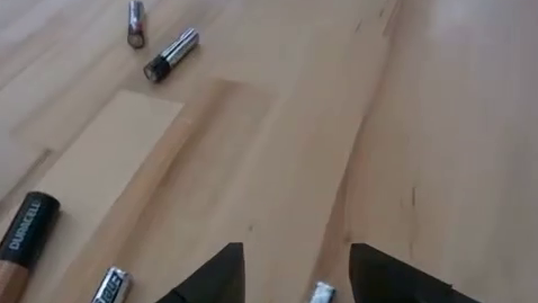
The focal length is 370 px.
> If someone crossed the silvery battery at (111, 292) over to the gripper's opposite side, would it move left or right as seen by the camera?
right
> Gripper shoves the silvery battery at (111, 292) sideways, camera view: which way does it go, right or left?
left
